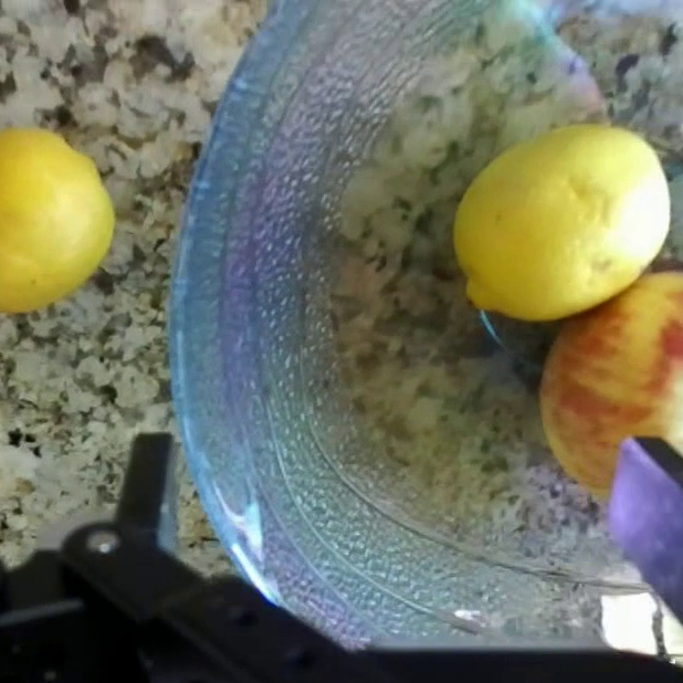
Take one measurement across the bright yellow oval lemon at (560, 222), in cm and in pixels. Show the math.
Actual size ≈ 5.6 cm
Edges: (531, 138), (591, 307)
Size in pixels = sqrt((591 - 531)^2 + (307 - 138)^2) = 179 px
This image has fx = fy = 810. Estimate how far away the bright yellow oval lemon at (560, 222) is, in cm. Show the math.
Depth = focal length * actual size / size in pixels = 810 * 5.6 / 179 = 25.3 cm
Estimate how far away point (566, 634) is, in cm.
31.7
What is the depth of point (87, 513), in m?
0.359
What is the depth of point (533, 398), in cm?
32.6
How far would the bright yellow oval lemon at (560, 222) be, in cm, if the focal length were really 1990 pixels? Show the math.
Depth = focal length * actual size / size in pixels = 1990 * 5.6 / 179 = 62.3 cm
